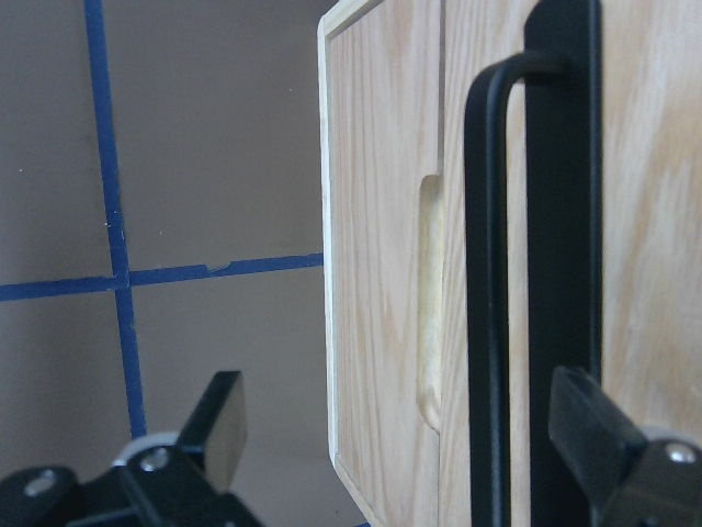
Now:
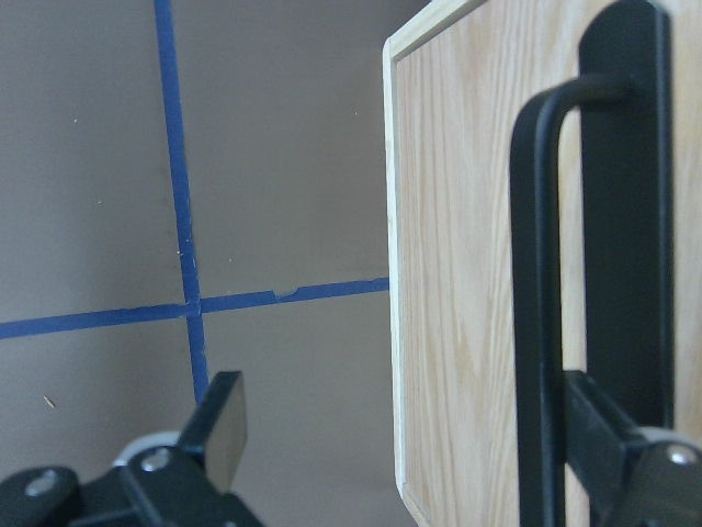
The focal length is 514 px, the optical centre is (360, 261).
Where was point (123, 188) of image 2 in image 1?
[46, 156]
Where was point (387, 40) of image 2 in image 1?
[322, 17]
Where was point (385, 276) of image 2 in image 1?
[319, 251]
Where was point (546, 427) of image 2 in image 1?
moved
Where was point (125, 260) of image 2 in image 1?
[49, 231]
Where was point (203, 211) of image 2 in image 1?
[132, 183]
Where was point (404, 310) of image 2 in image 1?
[336, 284]
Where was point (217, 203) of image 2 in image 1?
[147, 175]
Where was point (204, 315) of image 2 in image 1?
[133, 289]
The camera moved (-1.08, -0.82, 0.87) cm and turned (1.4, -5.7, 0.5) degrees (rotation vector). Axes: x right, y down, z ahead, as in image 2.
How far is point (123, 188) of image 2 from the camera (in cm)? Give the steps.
Same point in image 1: (46, 156)
Lens distortion: small
Corrected for the turn = (46, 156) rotated by (-1.4, 5.7, -0.5) degrees = (113, 177)
Parallax in y = 177 - 188 = -11 px
Pixels from centre = 177 - 261 = -84 px
Depth = (focal length × move down - pixels from centre × move ahead) / parallax = (514 × (-0.82) - (-84) × 0.87) / (-11) = (-421.48 - (-73.08)) / (-11) = -348.4 / (-11) = 31.7 cm
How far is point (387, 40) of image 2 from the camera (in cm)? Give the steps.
Same point in image 1: (322, 17)
Lens distortion: small
Corrected for the turn = (322, 17) rotated by (-1.4, 5.7, -0.5) degrees = (371, 33)
Parallax in x = 371 - 387 = -16 px
Pixels from centre = 371 - 360 = 11 px
Depth = (focal length × move right - pixels from centre × move ahead) / parallax = (514 × (-1.08) - 11 × 0.87) / (-16) = (-555.12 - 9.57) / (-16) = -564.69 / (-16) = 35.3 cm
